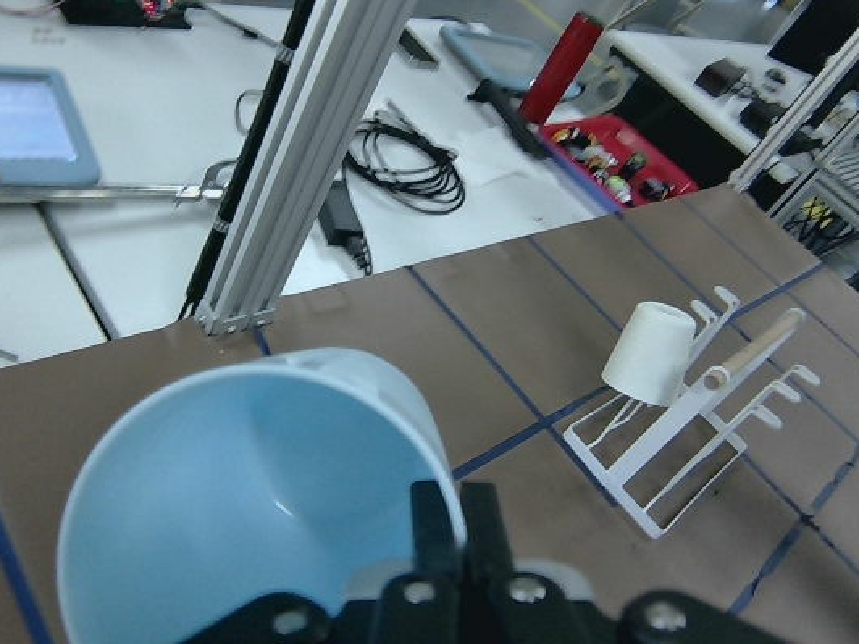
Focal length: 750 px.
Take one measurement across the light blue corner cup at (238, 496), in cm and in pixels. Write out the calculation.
Real span ≈ 8.1 cm
Endpoints: (59, 528), (446, 460)
Apparent span = √((446 - 59)² + (528 - 460)²) = 393 px
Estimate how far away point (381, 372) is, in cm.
19.1
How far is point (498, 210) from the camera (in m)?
1.207
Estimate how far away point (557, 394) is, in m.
0.815
